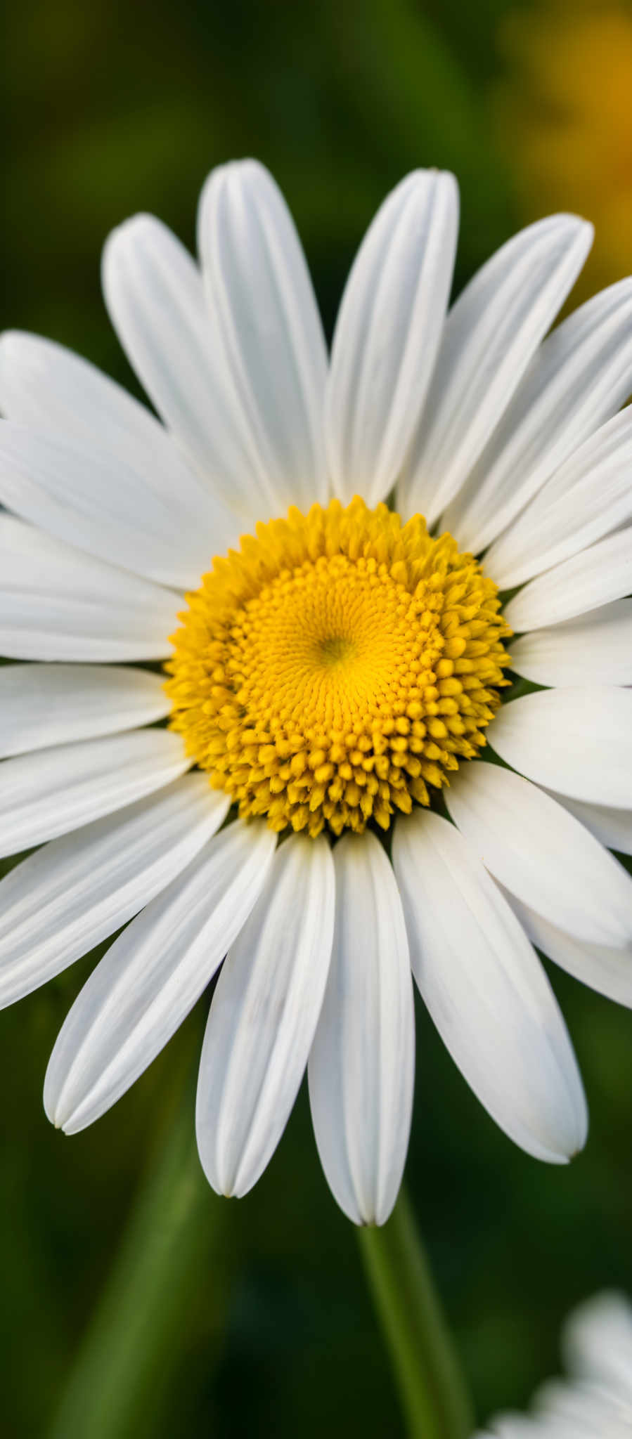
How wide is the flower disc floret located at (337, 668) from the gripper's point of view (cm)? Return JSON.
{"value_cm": 1.7}
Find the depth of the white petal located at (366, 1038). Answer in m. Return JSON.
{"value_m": 0.088}
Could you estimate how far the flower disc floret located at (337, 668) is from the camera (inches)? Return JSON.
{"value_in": 4.0}
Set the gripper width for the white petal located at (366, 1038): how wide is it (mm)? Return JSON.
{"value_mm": 5}
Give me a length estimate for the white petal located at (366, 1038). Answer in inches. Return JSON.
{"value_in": 0.7}
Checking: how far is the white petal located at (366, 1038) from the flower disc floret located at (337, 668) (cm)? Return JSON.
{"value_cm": 2.2}
